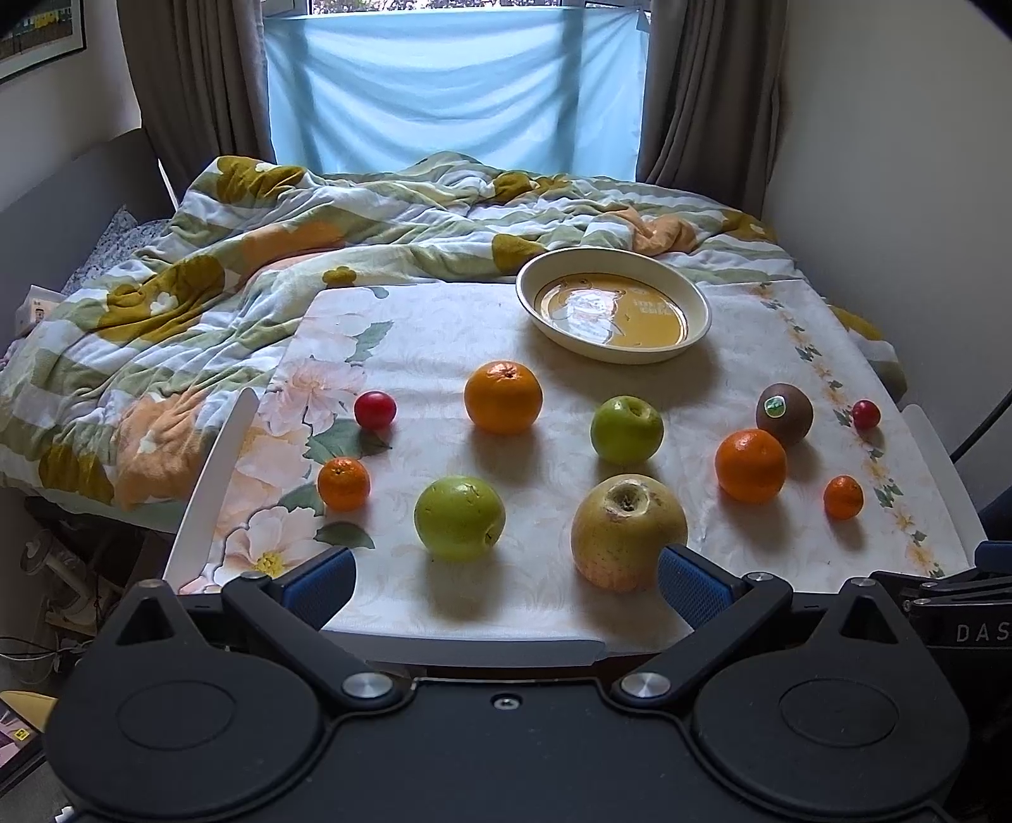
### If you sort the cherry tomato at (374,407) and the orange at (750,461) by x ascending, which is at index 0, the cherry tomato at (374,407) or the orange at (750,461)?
the cherry tomato

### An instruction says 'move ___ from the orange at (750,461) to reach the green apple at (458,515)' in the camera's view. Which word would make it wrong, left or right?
right

